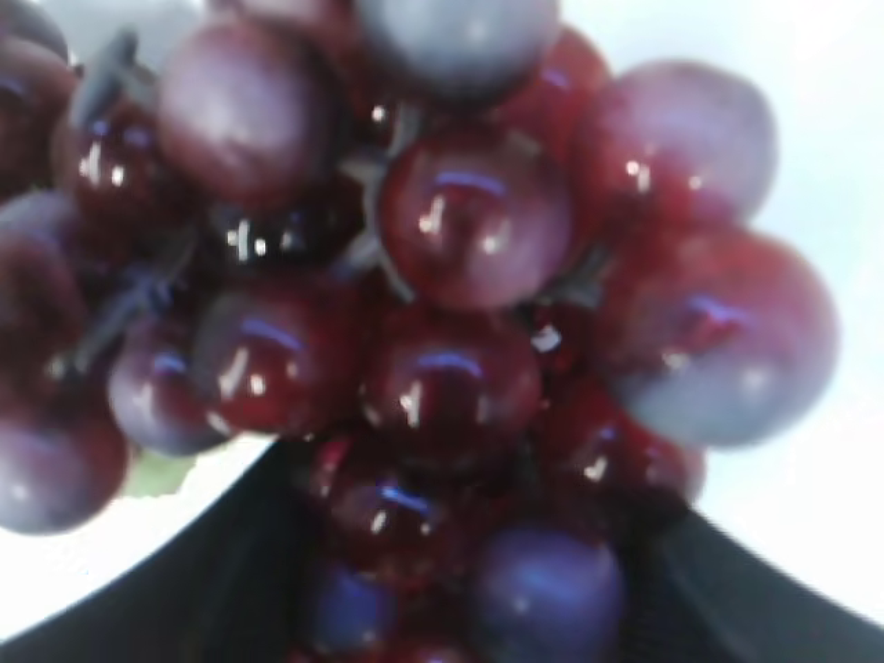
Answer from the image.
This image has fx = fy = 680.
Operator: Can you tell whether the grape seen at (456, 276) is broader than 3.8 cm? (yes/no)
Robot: no
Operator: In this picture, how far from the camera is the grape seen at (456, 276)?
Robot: Its depth is about 8.3 cm.
